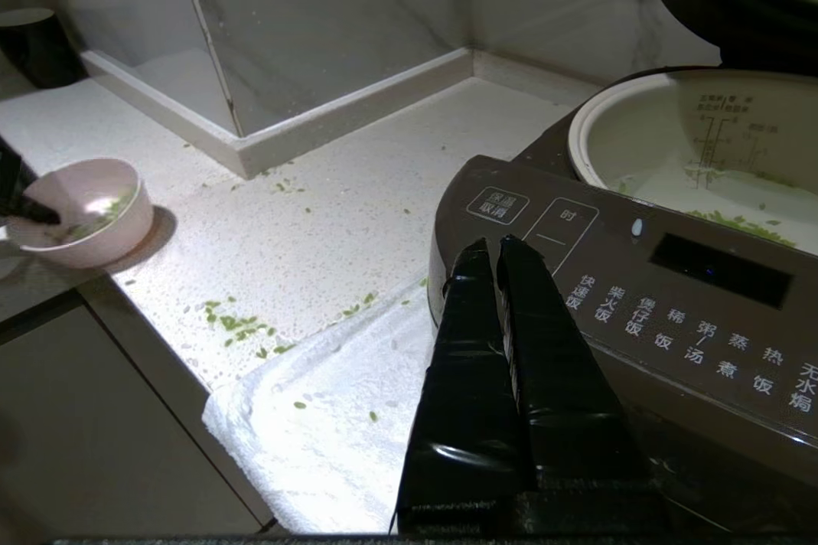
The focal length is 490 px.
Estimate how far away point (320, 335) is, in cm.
39.7
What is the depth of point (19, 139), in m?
0.657
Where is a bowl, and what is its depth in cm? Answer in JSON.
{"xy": [86, 207], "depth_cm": 53.0}
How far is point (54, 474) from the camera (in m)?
0.611
